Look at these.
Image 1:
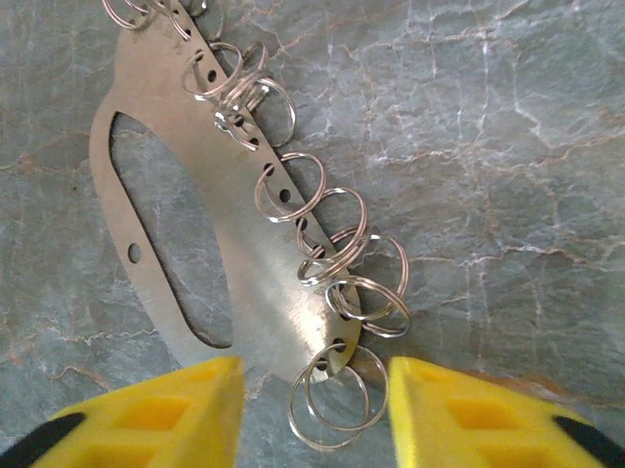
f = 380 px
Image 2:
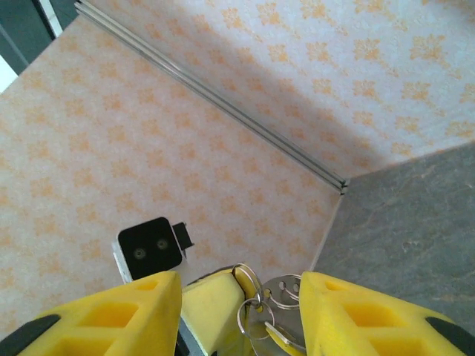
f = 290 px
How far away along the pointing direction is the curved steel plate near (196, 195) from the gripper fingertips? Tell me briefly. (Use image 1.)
Around 58 mm to go.
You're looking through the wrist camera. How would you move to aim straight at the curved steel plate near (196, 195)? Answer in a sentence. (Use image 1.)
The move is 43 mm left and 25 mm up.
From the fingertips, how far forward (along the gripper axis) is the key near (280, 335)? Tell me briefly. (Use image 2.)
Looks like 17 mm.
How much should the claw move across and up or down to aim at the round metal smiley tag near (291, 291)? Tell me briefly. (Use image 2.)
About 25 mm right and 40 mm down.
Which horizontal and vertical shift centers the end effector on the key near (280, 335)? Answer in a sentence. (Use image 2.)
I'd say 18 mm right and 50 mm down.
